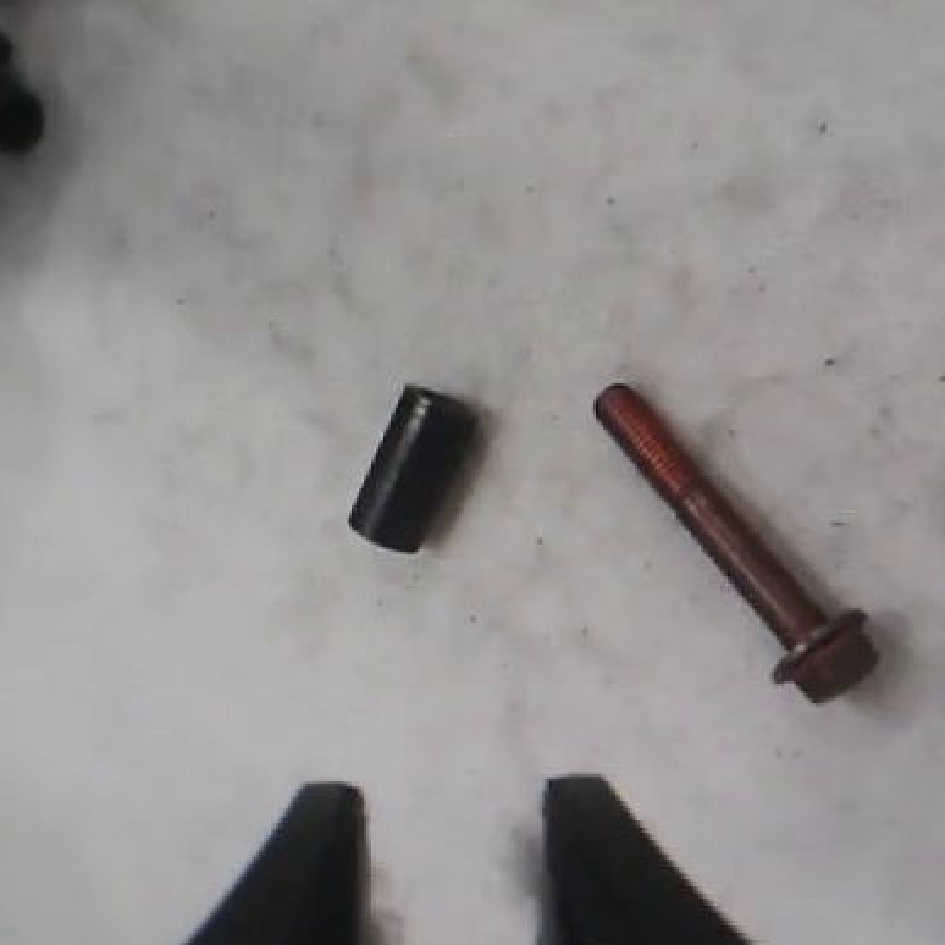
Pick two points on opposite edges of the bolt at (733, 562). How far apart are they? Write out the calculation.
Actual span ≈ 6.3 cm
Edge pixels: (625, 455), (856, 683)
Span in pixels = √((856 - 625)² + (683 - 455)²) = 325 px
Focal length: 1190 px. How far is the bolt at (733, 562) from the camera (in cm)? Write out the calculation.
Depth = focal length × actual span / span in pixels = 1190 × 6.3 / 325 = 23.1 cm
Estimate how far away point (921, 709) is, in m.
0.224
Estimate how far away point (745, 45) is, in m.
0.238
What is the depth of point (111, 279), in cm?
32.5
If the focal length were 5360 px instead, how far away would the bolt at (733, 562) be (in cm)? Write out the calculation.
Depth = focal length × actual span / span in pixels = 5360 × 6.3 / 325 = 103.9 cm
